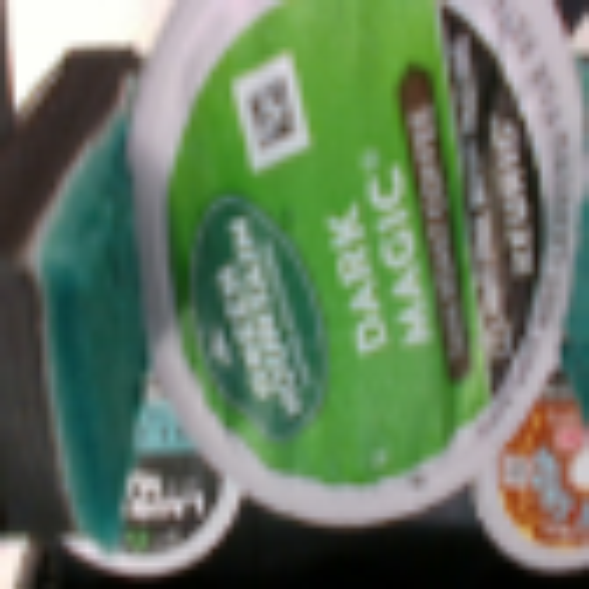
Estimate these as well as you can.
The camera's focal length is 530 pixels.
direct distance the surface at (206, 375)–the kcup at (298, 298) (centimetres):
2.6
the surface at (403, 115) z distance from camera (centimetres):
7.8
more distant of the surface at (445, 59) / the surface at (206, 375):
surface at (206, 375)
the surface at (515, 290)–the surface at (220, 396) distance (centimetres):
6.0
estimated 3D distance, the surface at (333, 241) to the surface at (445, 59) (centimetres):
3.4
